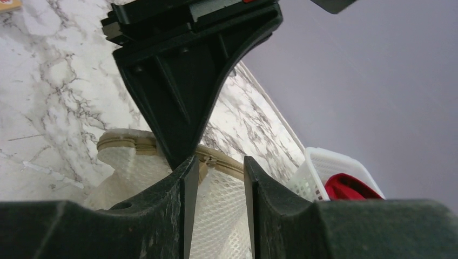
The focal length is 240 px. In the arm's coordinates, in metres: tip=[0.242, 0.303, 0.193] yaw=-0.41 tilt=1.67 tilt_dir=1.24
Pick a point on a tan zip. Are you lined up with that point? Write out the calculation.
Tan zip: at (212, 157)
Where the gripper would land if it went straight down: (121, 249)
Offset right in the picture ≈ 0.004 m
Offset up in the picture ≈ 0.014 m
Picture right, in the arm's axes = (cos(yaw), sin(yaw)) = (cos(-0.41), sin(-0.41)) = (0.917, -0.399)
Picture up, in the arm's axes = (-sin(yaw), cos(yaw)) = (0.399, 0.917)
Move = offset right × picture right + offset up × picture up = 0.004 × (0.917, -0.399) + 0.014 × (0.399, 0.917) = (0.009, 0.011) m
Goal = tip + move = (0.242, 0.303) + (0.009, 0.011) = (0.251, 0.314) m
Distance to move = √(0.009² + 0.011²) = 0.014 m
Lined up (within 0.02 m)? 0.014 < 0.02, so yes
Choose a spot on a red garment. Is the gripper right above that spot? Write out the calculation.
Red garment: at (345, 188)
Where the gripper would land if it went straight down: (121, 249)
Offset right in the picture ≈ 0.314 m
Offset up in the picture ≈ 0.133 m
Picture right, in the arm's axes = (cos(yaw), sin(yaw)) = (cos(-0.41), sin(-0.41)) = (0.917, -0.399)
Picture up, in the arm's axes = (-sin(yaw), cos(yaw)) = (0.399, 0.917)
Move = offset right × picture right + offset up × picture up = 0.314 × (0.917, -0.399) + 0.133 × (0.399, 0.917) = (0.341, -0.003) m
Goal = tip + move = (0.242, 0.303) + (0.341, -0.003) = (0.583, 0.300) m
Distance to move = √(0.341² + (-0.003)²) = 0.341 m
Lined up (within 0.02 m)? 0.341 ≥ 0.02, so no
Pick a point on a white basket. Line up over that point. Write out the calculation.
White basket: at (327, 163)
Where the gripper would land if it went straight down: (121, 249)
Offset right in the picture ≈ 0.321 m
Offset up in the picture ≈ 0.207 m
Picture right, in the arm's axes = (cos(yaw), sin(yaw)) = (cos(-0.41), sin(-0.41)) = (0.917, -0.399)
Picture up, in the arm's axes = (-sin(yaw), cos(yaw)) = (0.399, 0.917)
Move = offset right × picture right + offset up × picture up = 0.321 × (0.917, -0.399) + 0.207 × (0.399, 0.917) = (0.377, 0.062) m
Goal = tip + move = (0.242, 0.303) + (0.377, 0.062) = (0.619, 0.365) m
Distance to move = √(0.377² + 0.062²) = 0.382 m
Lined up before moving (within 0.02 m)? 0.382 ≥ 0.02, so no
